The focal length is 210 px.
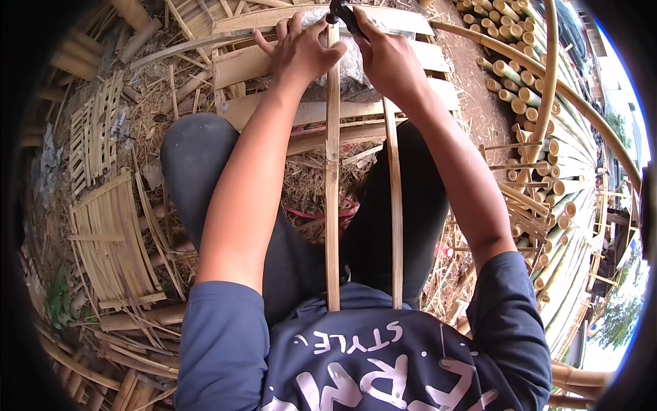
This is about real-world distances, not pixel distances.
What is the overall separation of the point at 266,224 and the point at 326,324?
172 millimetres

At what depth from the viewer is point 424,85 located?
0.206 meters

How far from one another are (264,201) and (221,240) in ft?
0.221

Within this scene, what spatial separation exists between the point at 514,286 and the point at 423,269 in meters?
0.209

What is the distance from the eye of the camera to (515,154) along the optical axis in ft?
3.301

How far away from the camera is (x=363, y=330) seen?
0.890 ft

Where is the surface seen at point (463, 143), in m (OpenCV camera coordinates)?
(0.162, -0.085, 0.216)

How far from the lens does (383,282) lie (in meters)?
0.383

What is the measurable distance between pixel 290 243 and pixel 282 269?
1.94 inches

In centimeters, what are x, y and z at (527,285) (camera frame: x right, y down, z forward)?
(24.1, 9.1, 16.6)

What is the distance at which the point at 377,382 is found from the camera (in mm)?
160

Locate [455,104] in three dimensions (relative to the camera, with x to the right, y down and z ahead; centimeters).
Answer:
(32.8, -29.1, 44.5)

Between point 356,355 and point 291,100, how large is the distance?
335mm

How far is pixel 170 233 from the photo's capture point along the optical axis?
56.8 cm

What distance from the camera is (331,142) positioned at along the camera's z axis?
0.944ft

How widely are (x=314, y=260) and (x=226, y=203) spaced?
245 mm

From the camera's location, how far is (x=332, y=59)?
0.255 meters

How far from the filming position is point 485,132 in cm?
97.0
